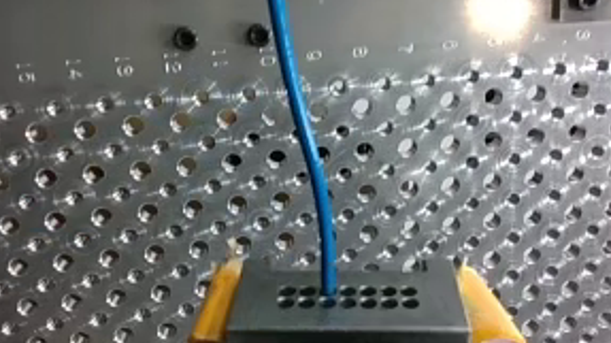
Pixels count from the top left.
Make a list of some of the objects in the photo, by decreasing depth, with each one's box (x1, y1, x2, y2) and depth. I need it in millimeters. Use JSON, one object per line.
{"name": "black bolt", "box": [245, 23, 270, 47], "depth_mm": 270}
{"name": "black bolt", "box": [172, 26, 198, 51], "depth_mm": 268}

